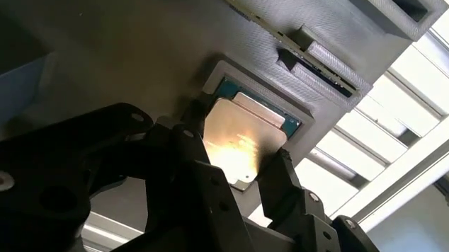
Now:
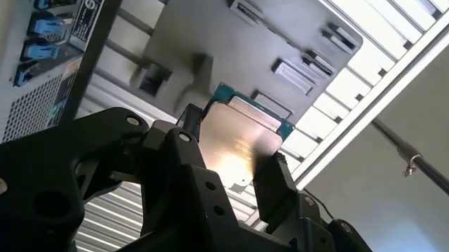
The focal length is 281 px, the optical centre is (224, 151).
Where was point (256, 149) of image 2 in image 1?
moved
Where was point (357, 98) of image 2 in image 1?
[404, 141]
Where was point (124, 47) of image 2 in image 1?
out of view
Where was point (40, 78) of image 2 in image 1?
out of view
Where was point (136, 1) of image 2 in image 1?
out of view
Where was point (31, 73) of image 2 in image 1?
out of view
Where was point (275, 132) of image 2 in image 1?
moved
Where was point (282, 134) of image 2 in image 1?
moved
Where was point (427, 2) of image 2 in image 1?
out of view
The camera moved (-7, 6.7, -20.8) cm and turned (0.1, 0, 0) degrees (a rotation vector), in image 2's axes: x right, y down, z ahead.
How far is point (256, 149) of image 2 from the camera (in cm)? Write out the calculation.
In image 1: it moved, so can't triangulate
Depth ≈ 14.2 cm
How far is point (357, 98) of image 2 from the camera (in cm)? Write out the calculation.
In image 1: (404, 141)
Lens distortion: small
With the camera's turn undone = (404, 141) rotated by (-0.1, 0, 0) degrees = (404, 141)
Disparity in x = 404 − 357 = 47 px
Pixels from centre = 404 − 224 = 180 px
Depth = (focal length × move right − pixels from centre × move ahead) / disparity = (281 × (-7) − 180 × (-20.8)) / 47 = (-1967 − (-3744)) / 47 = 1777 / 47 = 37.8 cm
